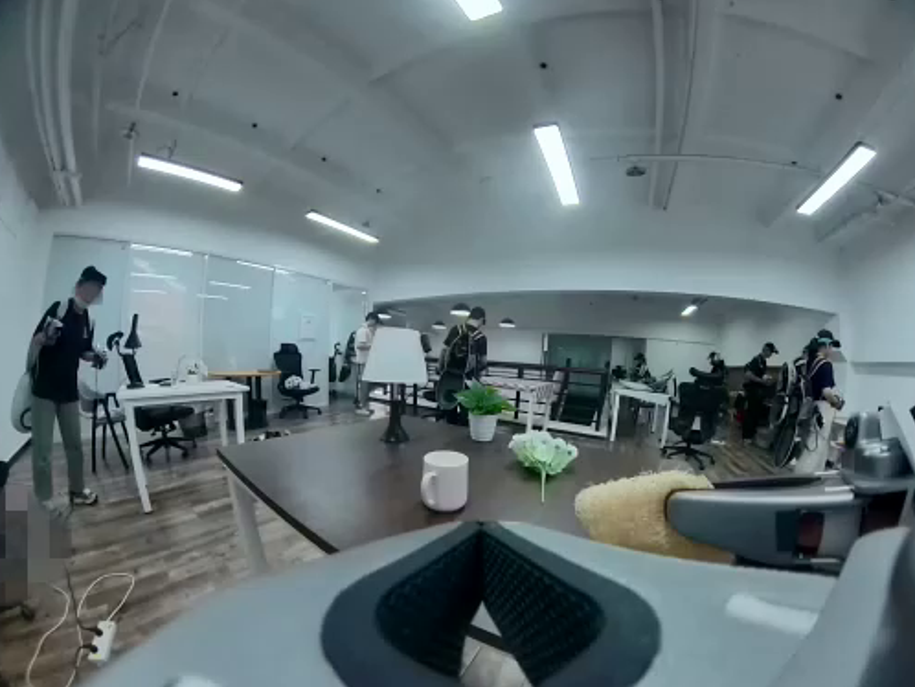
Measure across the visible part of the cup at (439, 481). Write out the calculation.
Physical span ≈ 8.1 cm
Endpoints: (421, 481), (467, 481)
Span in the image = 467 − 421 = 46 px
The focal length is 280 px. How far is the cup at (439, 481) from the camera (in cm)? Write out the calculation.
Distance from the camera = focal length × physical span ÷ span in the image = 280 × 8.1 ÷ 46 = 49.3 cm
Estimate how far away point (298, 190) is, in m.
3.343
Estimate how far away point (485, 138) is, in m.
2.576
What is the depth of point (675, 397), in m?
2.938
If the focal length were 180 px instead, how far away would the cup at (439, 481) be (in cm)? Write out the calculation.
Distance from the camera = focal length × physical span ÷ span in the image = 180 × 8.1 ÷ 46 = 31.7 cm
